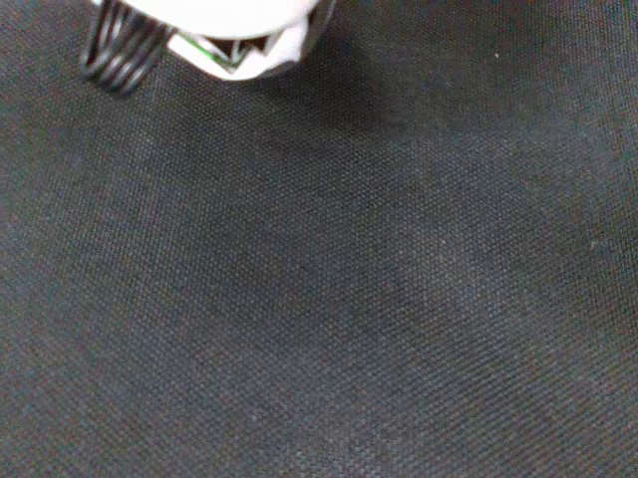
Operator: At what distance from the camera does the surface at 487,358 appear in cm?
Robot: Approx. 9.4 centimetres.
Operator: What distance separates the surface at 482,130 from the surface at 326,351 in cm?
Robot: Approx. 5.1 centimetres.
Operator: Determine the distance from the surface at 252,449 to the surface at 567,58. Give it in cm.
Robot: Approx. 9.5 centimetres.
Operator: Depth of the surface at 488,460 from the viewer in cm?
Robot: Approx. 8.8 centimetres.
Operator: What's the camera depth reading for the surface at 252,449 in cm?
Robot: Approx. 8.7 centimetres.
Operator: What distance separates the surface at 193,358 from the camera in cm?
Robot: Approx. 9.3 centimetres.
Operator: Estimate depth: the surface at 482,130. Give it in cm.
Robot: Approx. 11.3 centimetres.
